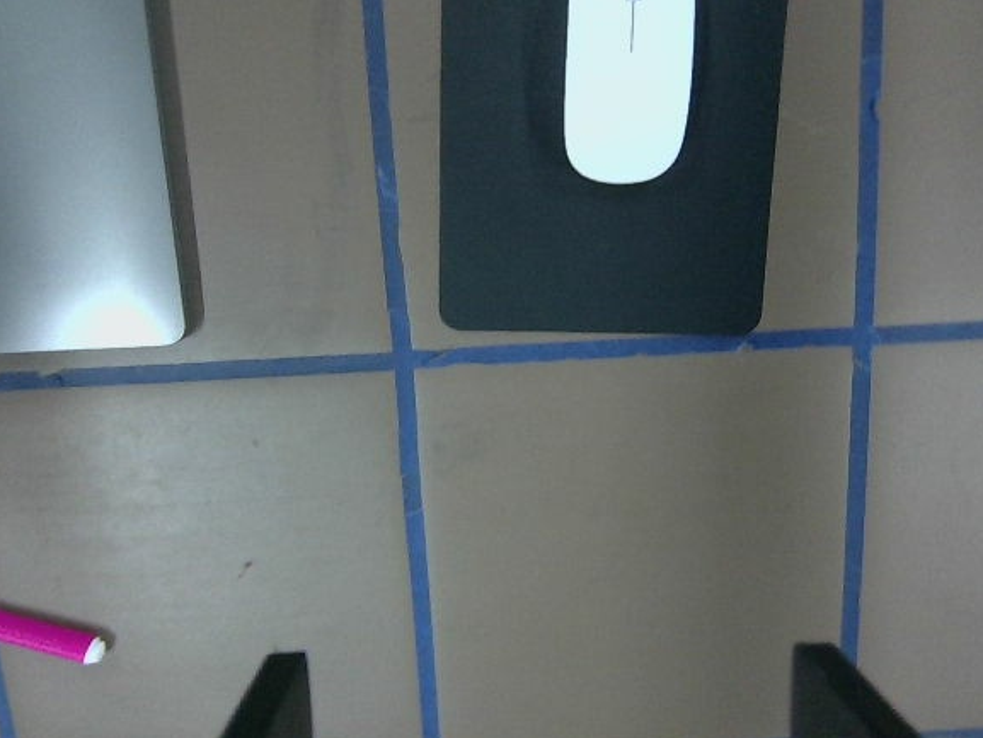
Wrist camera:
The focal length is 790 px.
The end-effector-frame vertical offset from the gripper line to the mouse at pixel (629, 17) comes out to 20.4 cm up.
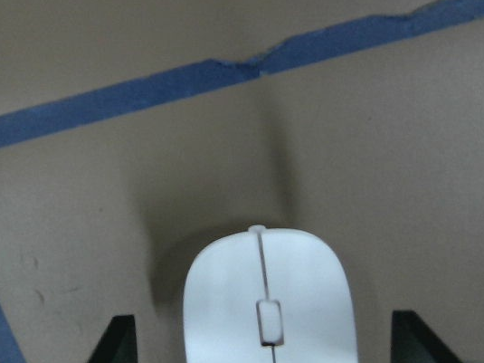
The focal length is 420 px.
The end-effector-frame vertical offset from the gripper line to the mouse at pixel (269, 317) comes out to 1.2 cm up.
